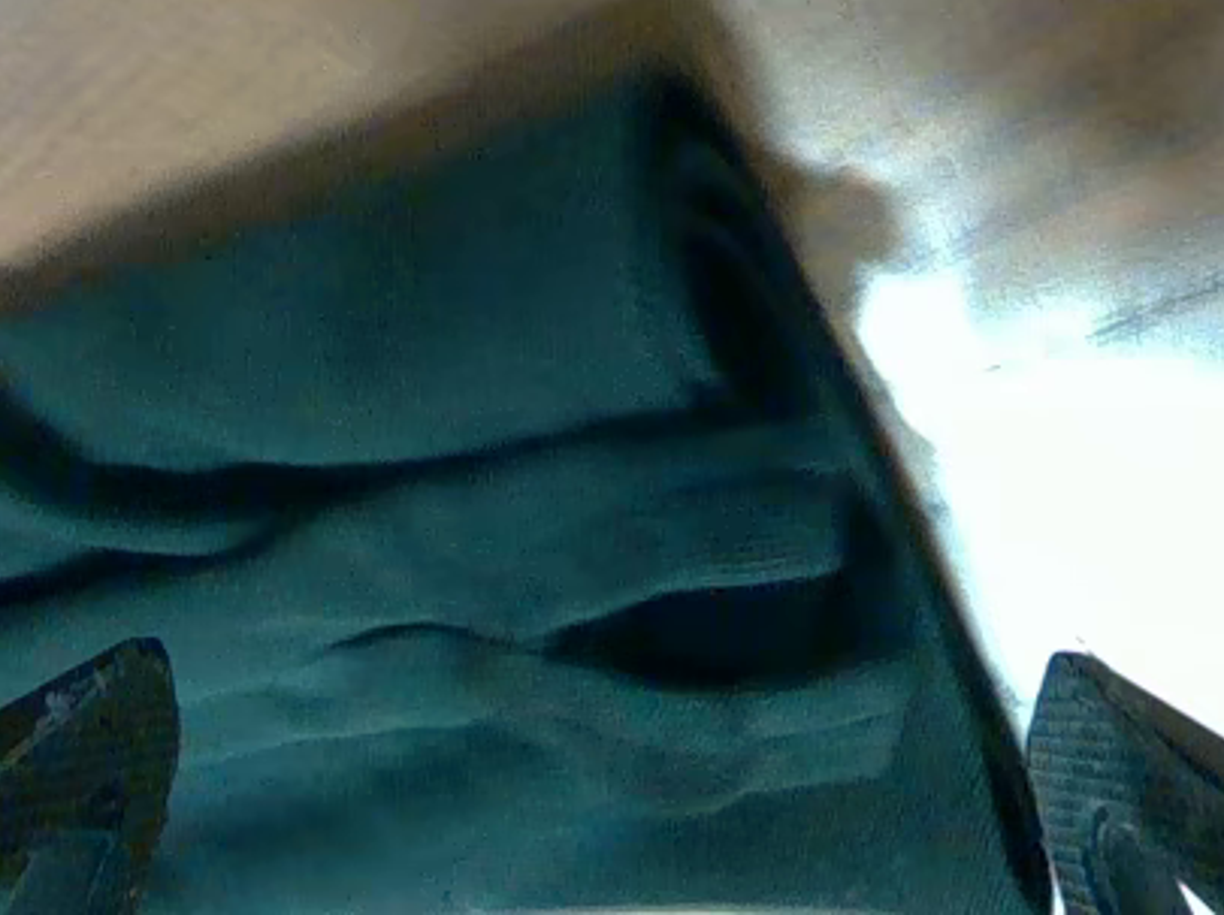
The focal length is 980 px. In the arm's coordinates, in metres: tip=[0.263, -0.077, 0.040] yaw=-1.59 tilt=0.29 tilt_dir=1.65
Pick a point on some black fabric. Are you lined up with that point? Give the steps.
Black fabric: pixel (427, 451)
Spot straight below the gripper: (712, 454)
Error right in the image: about -0.045 m
Error up in the image: about -0.007 m
Image right, in the arm's axes = (cos(yaw), sin(yaw)) = (cos(-1.59), sin(-1.59)) = (-0.019, -1.000)
Image up, in the arm's axes = (-sin(yaw), cos(yaw)) = (1.000, -0.019)
Move = error right * image right + error up * image up = -0.045 * (-0.019, -1.000) + (-0.007) * (1.000, -0.019) = (-0.006, 0.045) m
Target = tip + move = (0.263, -0.077) + (-0.006, 0.045) = (0.257, -0.032) m
Length of the move = sqrt((-0.006)^2 + 0.045^2) = 0.045 m
Lined up (within 0.02 m)? 0.045 >= 0.02, so no
